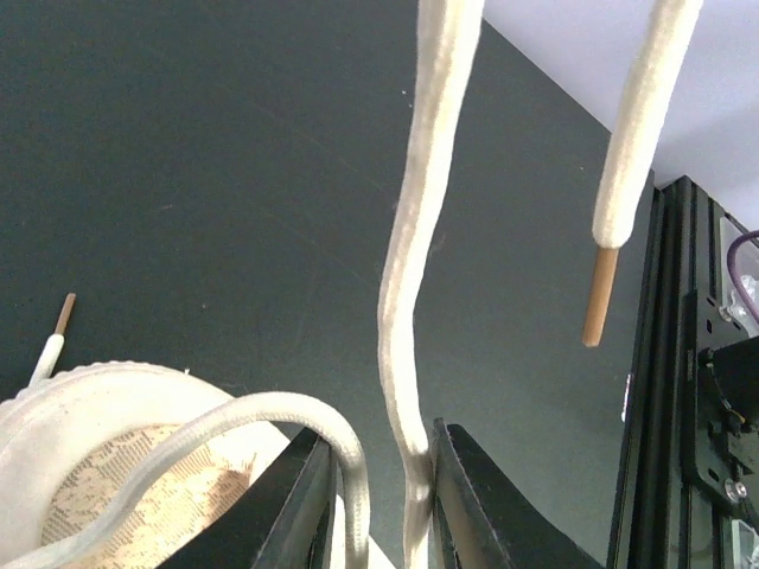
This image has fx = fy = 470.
Estimate the distance between the fingertips and the black frame rail located at (688, 356). (Unit: mm) Digits only. -> 376
